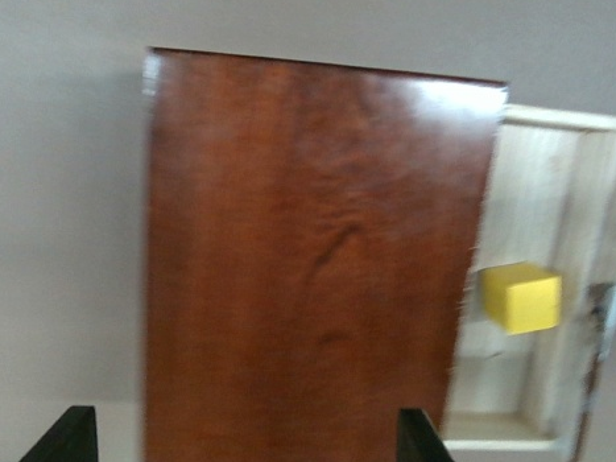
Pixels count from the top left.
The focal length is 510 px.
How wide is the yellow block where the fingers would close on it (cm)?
approximately 6.9 centimeters

